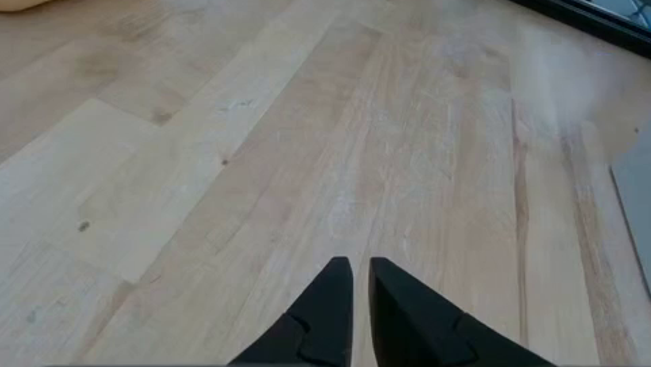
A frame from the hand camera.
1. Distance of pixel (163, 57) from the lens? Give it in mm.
about 312 mm
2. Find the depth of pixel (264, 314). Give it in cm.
about 19.9 cm
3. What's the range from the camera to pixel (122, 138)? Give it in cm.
about 24.8 cm
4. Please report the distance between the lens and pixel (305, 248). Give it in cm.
about 23.1 cm
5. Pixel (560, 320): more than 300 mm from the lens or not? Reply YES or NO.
NO
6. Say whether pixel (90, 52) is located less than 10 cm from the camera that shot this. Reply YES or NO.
NO
